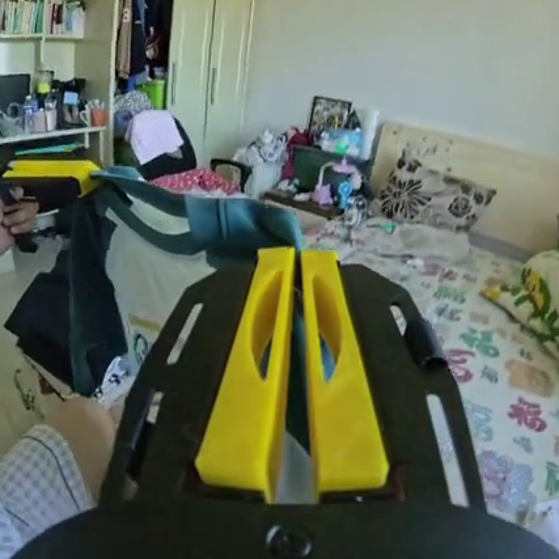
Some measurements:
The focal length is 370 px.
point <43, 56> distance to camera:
2.018 m
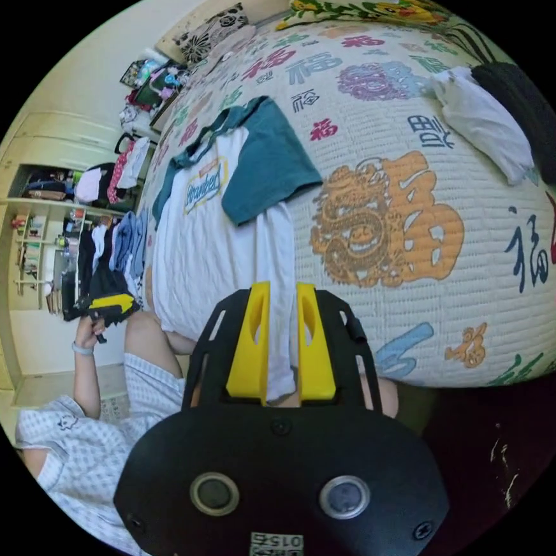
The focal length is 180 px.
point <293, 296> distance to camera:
0.235 m
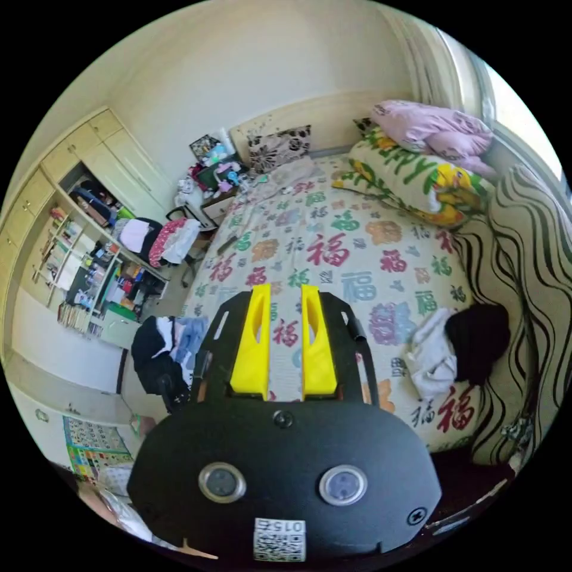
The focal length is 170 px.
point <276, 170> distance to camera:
1.279 m
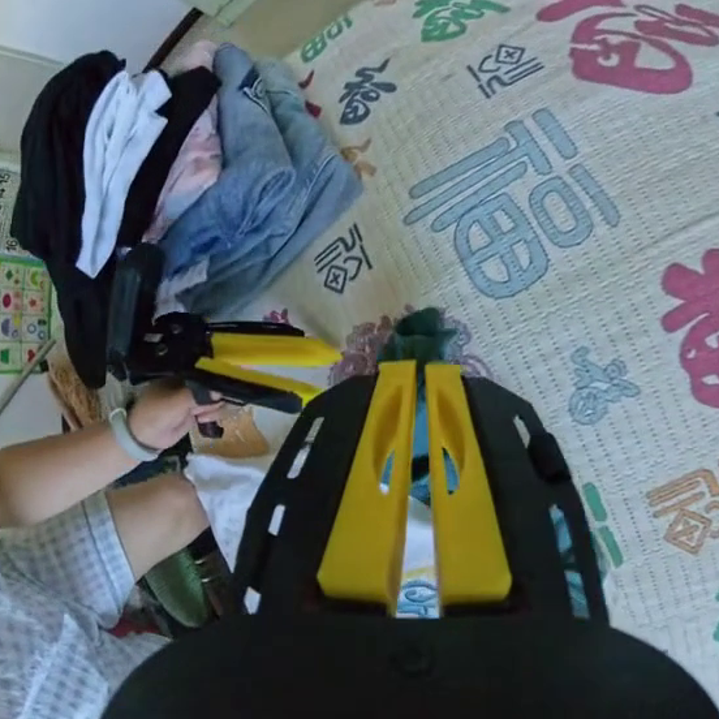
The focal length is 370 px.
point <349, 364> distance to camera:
0.316 m
